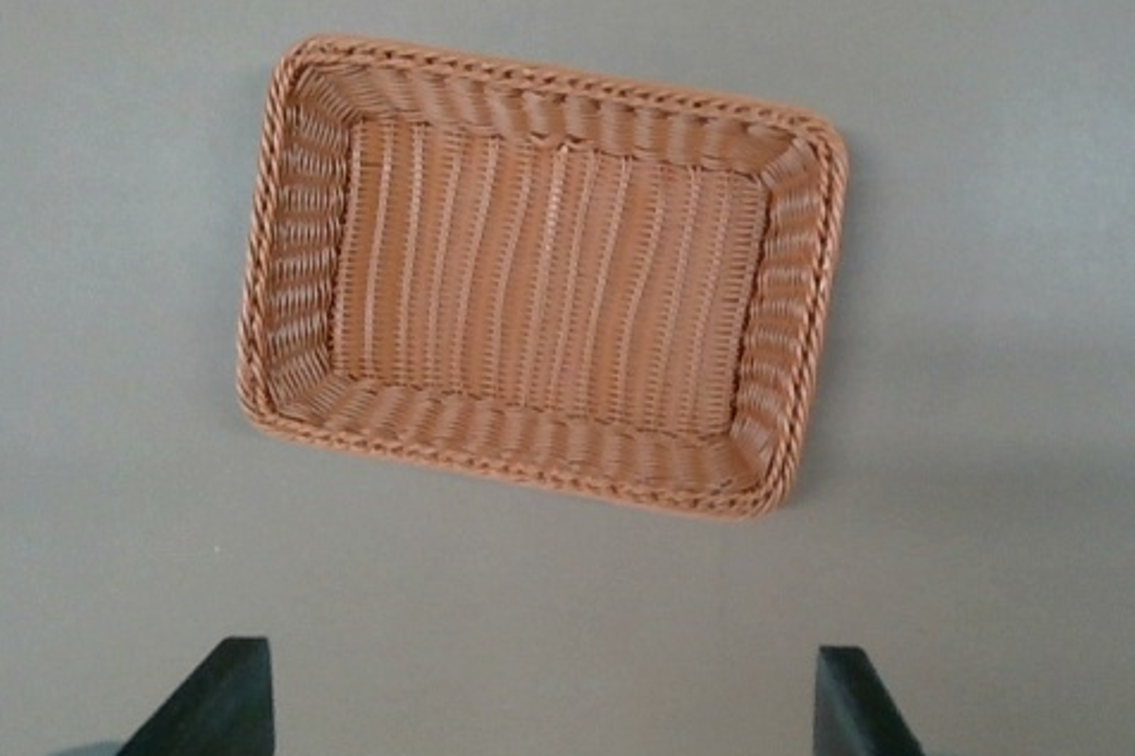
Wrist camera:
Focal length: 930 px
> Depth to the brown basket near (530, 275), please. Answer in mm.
It's roughly 609 millimetres from the lens.
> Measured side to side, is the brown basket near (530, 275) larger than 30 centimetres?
no
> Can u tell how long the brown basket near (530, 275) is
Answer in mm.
It's 346 millimetres long.
